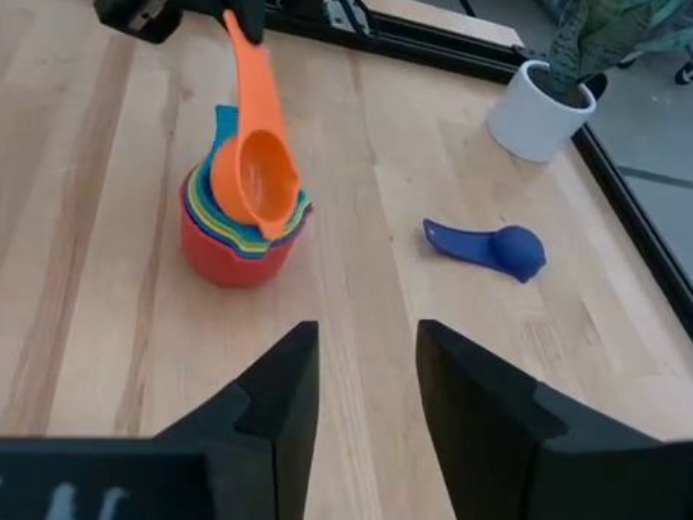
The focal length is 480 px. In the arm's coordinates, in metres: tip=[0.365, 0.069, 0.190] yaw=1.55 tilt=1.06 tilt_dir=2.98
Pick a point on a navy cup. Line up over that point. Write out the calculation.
Navy cup: pixel (493, 247)
Spot straight below the gripper: (253, 513)
Gap right in the picture ≈ 0.200 m
Gap up in the picture ≈ 0.228 m
Picture right, in the arm's axes = (cos(yaw), sin(yaw)) = (cos(1.55), sin(1.55)) = (0.021, 1.000)
Picture up, in the arm's axes = (-sin(yaw), cos(yaw)) = (-1.000, 0.021)
Move = gap right · picture right + gap up · picture up = 0.200 · (0.021, 1.000) + 0.228 · (-1.000, 0.021) = (-0.224, 0.205) m
Goal = tip + move = (0.365, 0.069) + (-0.224, 0.205) = (0.141, 0.274) m
Length of the move = √((-0.224)² + 0.205²) = 0.304 m
Lined up before the move (within 0.02 m)? 0.304 ≥ 0.02, so no
